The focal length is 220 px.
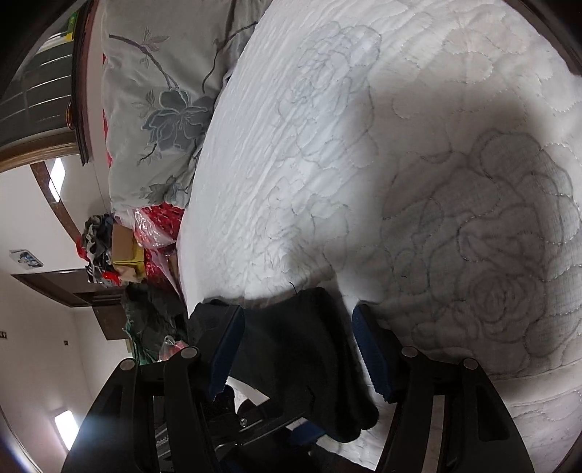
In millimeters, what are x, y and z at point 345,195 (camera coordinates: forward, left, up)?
(111, -25, 28)

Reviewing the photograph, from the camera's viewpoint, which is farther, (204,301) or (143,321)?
(143,321)

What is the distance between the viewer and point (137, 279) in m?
1.110

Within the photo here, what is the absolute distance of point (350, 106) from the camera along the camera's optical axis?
0.321ft

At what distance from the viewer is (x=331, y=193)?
11.9 centimetres

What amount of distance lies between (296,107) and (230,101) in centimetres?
18.7

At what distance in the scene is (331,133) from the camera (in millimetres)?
112

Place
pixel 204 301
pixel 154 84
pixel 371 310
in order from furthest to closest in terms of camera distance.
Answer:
pixel 204 301 → pixel 154 84 → pixel 371 310

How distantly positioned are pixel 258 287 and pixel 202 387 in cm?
14.6

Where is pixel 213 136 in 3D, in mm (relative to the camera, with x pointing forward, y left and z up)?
(323, 140, 190)

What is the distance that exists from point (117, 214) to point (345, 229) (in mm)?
1328

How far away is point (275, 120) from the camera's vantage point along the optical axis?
0.521ft

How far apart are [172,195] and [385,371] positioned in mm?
662

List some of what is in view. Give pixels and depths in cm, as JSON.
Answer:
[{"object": "grey floral pillow", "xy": [156, 102], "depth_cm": 26.9}]

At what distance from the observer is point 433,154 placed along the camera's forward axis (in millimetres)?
69

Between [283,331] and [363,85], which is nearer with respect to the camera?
[363,85]

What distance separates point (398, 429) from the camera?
4.1 centimetres

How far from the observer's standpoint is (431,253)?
7.6cm
